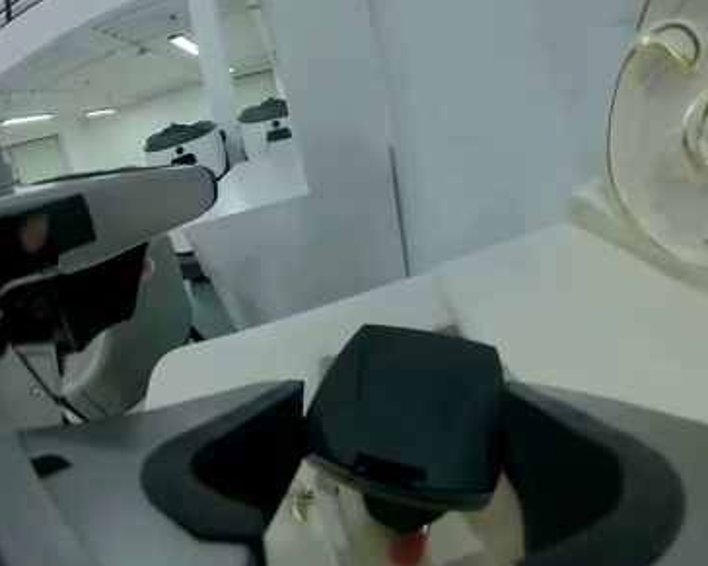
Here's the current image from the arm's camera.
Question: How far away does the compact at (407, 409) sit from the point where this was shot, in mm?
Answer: Roughly 104 mm

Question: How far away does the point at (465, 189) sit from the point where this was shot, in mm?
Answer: Roughly 430 mm

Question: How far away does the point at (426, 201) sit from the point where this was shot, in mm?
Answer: Roughly 610 mm

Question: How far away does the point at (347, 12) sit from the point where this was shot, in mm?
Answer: Roughly 525 mm

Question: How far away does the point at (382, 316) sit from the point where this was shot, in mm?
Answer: Roughly 289 mm

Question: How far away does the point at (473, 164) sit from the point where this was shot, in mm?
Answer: Roughly 381 mm

